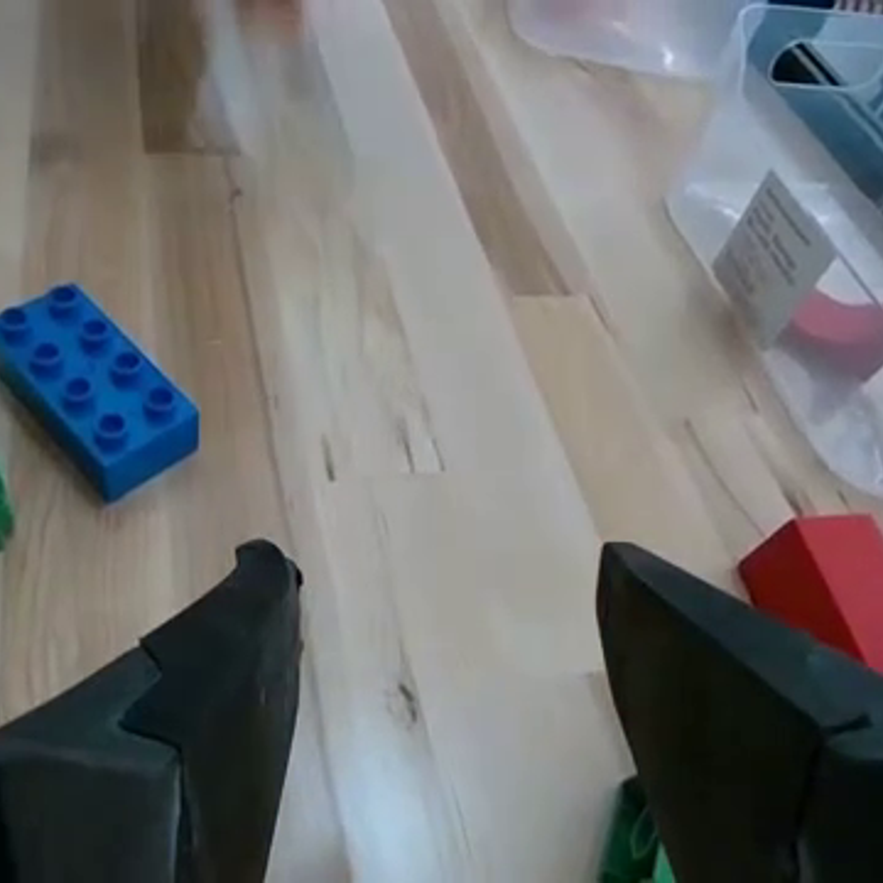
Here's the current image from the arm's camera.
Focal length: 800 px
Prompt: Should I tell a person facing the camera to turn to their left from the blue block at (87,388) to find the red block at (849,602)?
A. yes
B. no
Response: A. yes

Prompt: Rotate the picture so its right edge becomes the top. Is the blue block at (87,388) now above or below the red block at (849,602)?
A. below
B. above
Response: A. below

